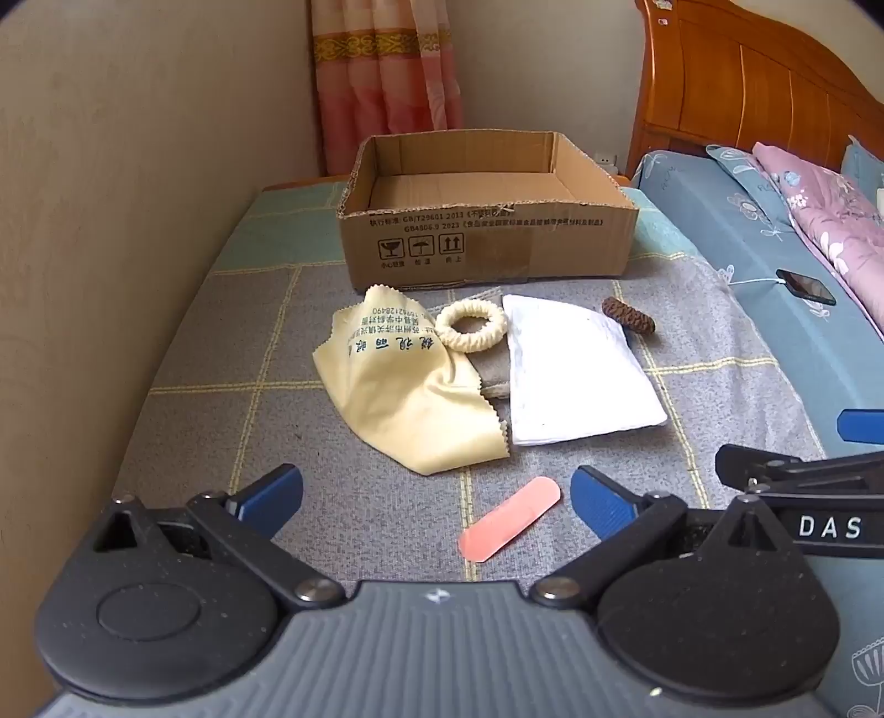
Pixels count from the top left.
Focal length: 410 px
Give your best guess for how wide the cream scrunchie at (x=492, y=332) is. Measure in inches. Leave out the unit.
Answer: 1.8
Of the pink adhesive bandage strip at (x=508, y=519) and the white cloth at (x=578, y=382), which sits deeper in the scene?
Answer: white cloth
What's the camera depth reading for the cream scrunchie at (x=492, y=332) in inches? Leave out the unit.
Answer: 10.4
